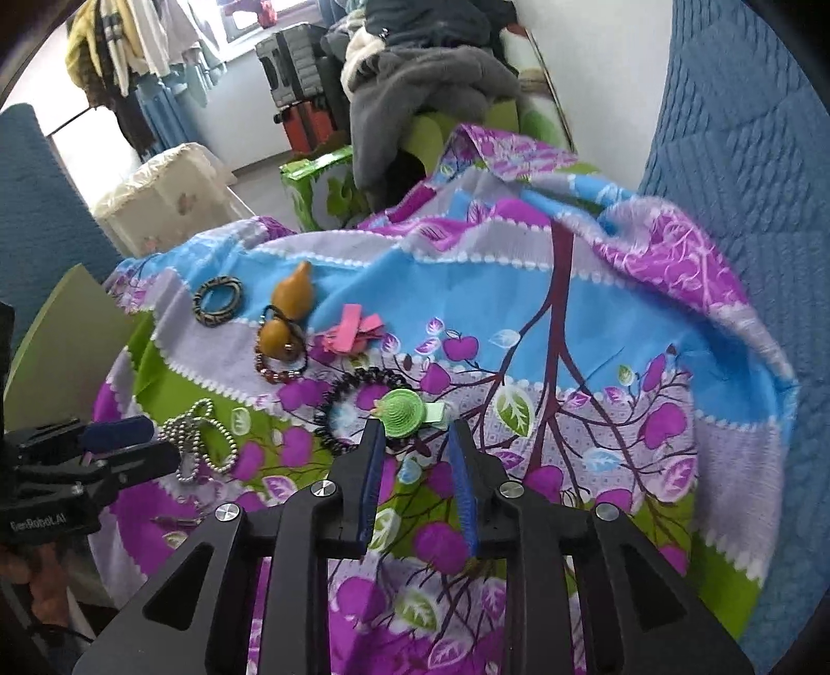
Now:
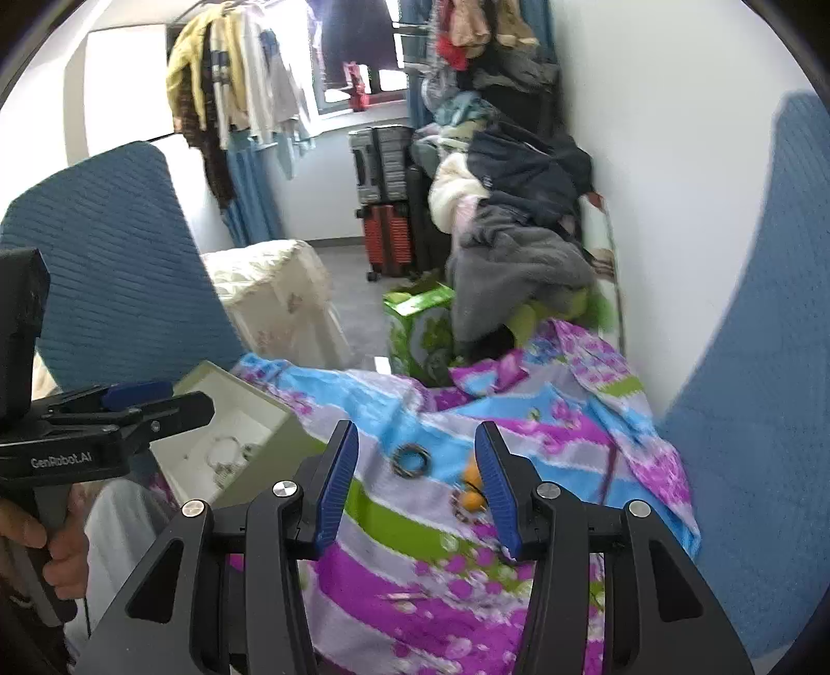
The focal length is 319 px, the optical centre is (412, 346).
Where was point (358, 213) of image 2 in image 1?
[277, 118]
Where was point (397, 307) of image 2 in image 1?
[293, 174]
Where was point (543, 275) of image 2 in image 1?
[433, 73]
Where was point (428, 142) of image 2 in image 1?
[338, 32]
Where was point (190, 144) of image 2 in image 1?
[95, 105]
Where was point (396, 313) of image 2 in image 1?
[292, 181]
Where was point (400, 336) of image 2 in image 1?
[302, 206]
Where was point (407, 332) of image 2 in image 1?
[307, 198]
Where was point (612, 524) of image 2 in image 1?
on the gripper
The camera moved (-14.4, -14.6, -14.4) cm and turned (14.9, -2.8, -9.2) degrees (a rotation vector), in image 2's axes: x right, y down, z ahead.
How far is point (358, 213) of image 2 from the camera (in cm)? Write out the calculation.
Match in image 1: (277, 118)
Lens distortion: too large to triangulate
Depth ≈ 155.5 cm
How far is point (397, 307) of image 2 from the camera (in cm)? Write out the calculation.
Match in image 1: (293, 174)
Lens distortion: too large to triangulate
Depth ≈ 83.4 cm
